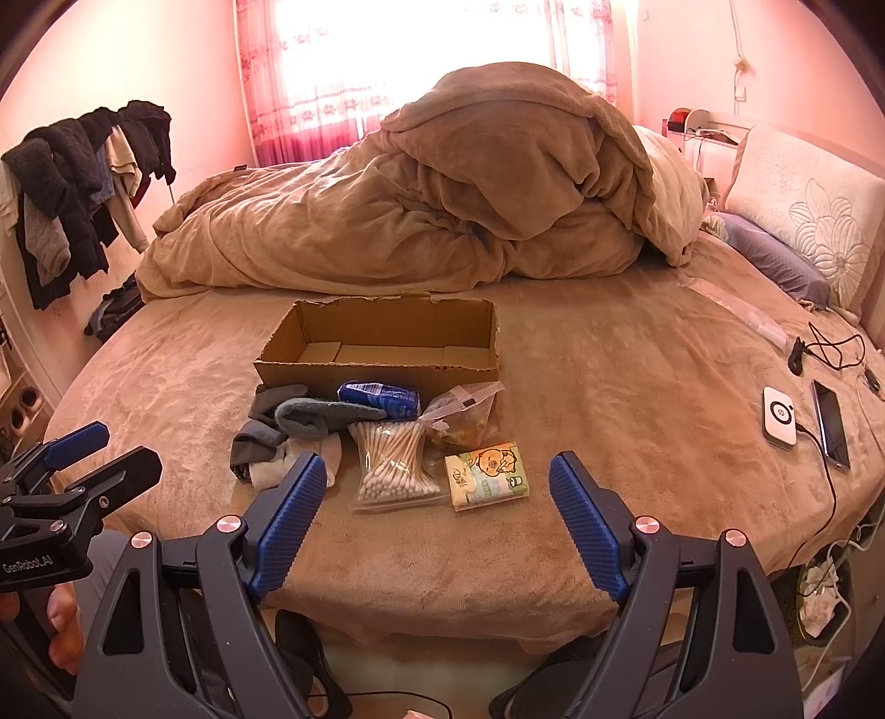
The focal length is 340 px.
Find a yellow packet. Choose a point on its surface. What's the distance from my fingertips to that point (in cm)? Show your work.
Where the fingertips would meet: pixel (440, 456), depth ≈ 12.9 cm
Yellow packet: pixel (490, 475), depth ≈ 26.7 cm
Forward = object depth - fingertip depth = 26.7 - 12.9 = 13.8 cm
Right of the fingertips ≈ 4.2 cm
Down from the fingertips ≈ 5.6 cm
Total distance = sqrt(forward^2 + right^2 + down^2) = sqrt(13.8^2 + 4.2^2 + 5.6^2) = 15.5 cm
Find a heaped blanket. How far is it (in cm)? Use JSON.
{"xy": [511, 168], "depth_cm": 38.7}
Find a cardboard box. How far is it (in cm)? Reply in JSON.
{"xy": [428, 345], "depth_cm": 42.9}
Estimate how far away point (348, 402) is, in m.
0.294
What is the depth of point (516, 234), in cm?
50.2
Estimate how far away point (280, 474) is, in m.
0.278
